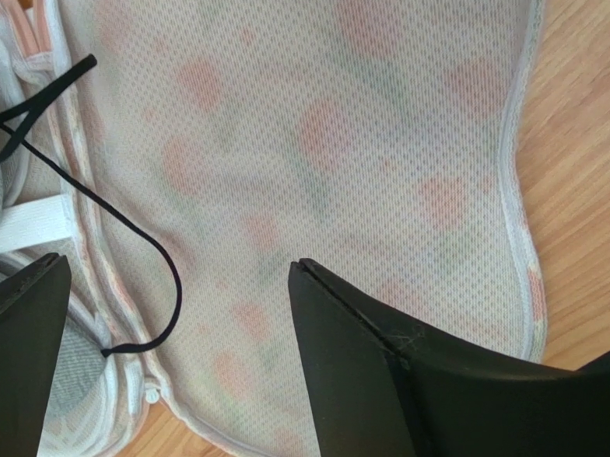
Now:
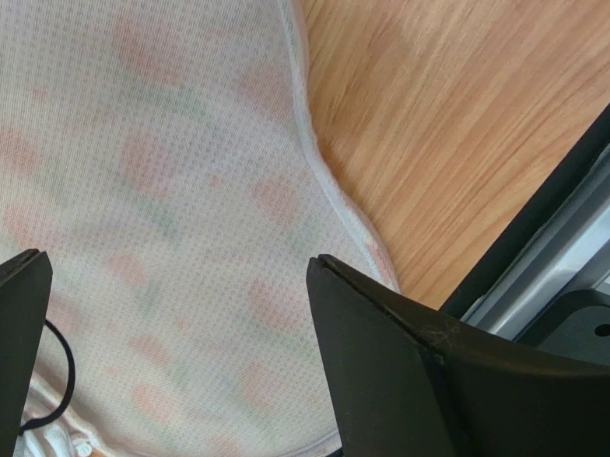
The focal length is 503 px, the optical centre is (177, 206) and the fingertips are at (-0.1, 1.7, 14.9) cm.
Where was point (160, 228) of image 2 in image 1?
[312, 199]
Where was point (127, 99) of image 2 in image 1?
[330, 62]
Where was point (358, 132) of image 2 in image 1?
[546, 165]
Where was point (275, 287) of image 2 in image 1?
[406, 292]
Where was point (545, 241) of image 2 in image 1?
out of view
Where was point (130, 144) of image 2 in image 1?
[315, 107]
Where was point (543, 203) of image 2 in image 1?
out of view
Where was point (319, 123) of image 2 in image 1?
[516, 139]
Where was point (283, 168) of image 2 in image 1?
[464, 170]
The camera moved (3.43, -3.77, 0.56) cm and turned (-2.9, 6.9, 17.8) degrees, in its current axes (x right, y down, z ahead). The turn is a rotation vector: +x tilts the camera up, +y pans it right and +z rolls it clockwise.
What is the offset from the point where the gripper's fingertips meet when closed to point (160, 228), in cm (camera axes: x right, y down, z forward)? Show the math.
Match in image 1: (312, 199)
Lens distortion: small
Without the rotation = (312, 199) rotated by (2.9, -6.9, -17.8) degrees = (238, 143)
Shift in y = 143 − 228 = -85 px
Pixels from centre = 143 − 206 = -63 px
Depth = (focal length × move down − pixels from centre × move ahead) ÷ shift = (503 × (-3.77) − (-63) × 0.56) ÷ (-85) = (-1896.31 − (-35.28)) ÷ (-85) = -1861.03 ÷ (-85) = 21.9 cm
Right of the camera = (x − centre x) × depth ÷ focal length = (160 − 177) × 21.9 ÷ 503 = -0.7 cm
Down from the camera = (y − centre y) × depth ÷ focal length = (228 − 206) × 21.9 ÷ 503 = 1.0 cm
From the fingertips = (right, down, depth) − fingertips = (-0.7, 1.0, 21.9) − (-0.1, 1.7, 14.9) = (-0.6, -0.7, 7.0) cm
Is that point where the fingertips would close? no
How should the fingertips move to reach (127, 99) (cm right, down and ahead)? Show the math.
Match in image 1: (330, 62)
Lens distortion: small
Without the rotation = (330, 62) rotated by (2.9, -6.9, -17.8) degrees = (215, 7)
Shift in y = 7 − 99 = -92 px
Pixels from centre = 7 − 206 = -199 px
Depth = (focal length × move down − pixels from centre × move ahead) ÷ shift = (503 × (-3.77) − (-199) × 0.56) ÷ (-92) = (-1896.31 − (-111.44)) ÷ (-92) = -1784.87 ÷ (-92) = 19.4 cm
Right of the camera = (x − centre x) × depth ÷ focal length = (127 − 177) × 19.4 ÷ 503 = -1.9 cm
Down from the camera = (y − centre y) × depth ÷ focal length = (99 − 206) × 19.4 ÷ 503 = -4.1 cm
From the fingertips = (right, down, depth) − fingertips = (-1.9, -4.1, 19.4) − (-0.1, 1.7, 14.9) = (-1.8, -5.8, 4.5) cm
Is that point where the fingertips would close? no
